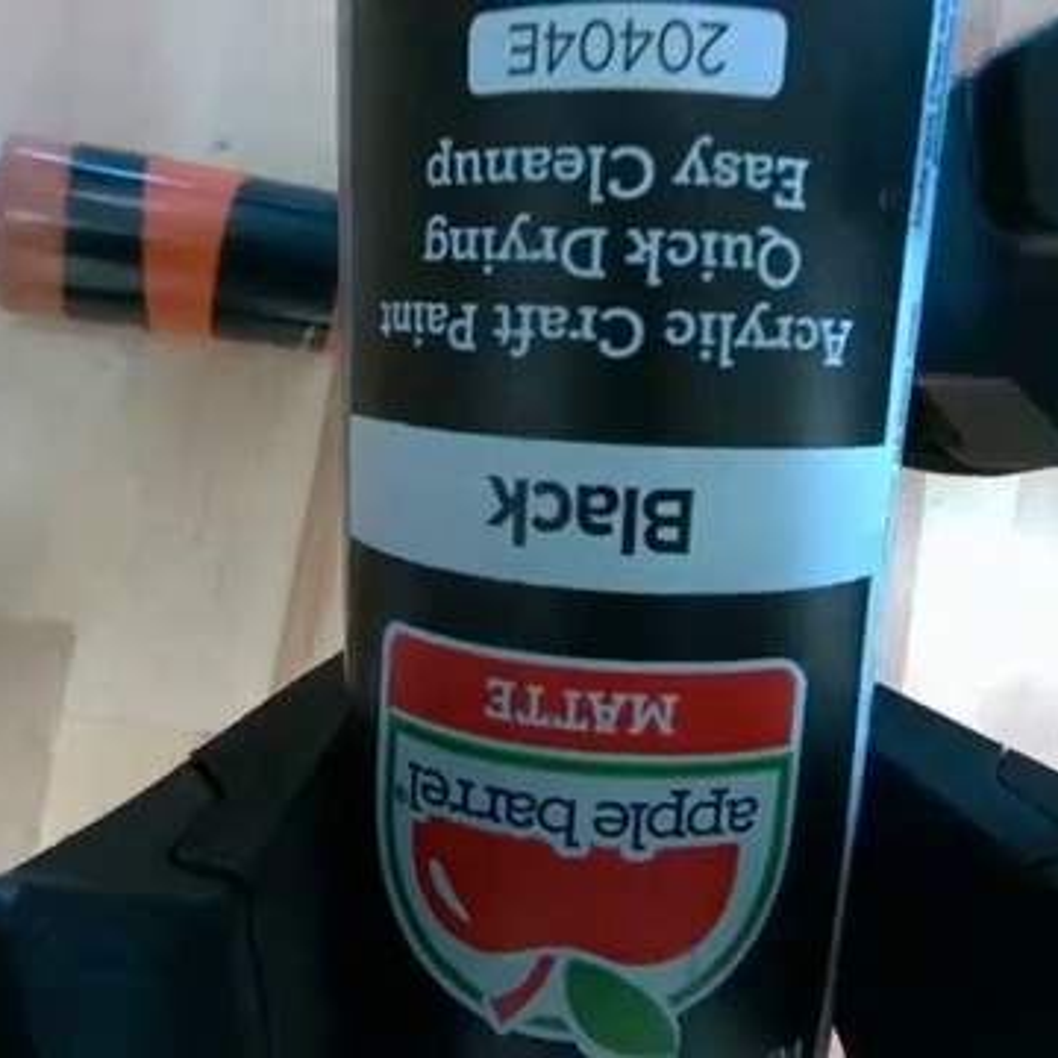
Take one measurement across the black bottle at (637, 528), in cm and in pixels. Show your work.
Real size ≈ 3.8 cm
Edges: (348, 528), (886, 528)
Apparent size = 886 − 348 = 538 px
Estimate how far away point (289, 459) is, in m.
0.22
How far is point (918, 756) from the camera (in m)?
0.07
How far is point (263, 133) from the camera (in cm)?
21.5
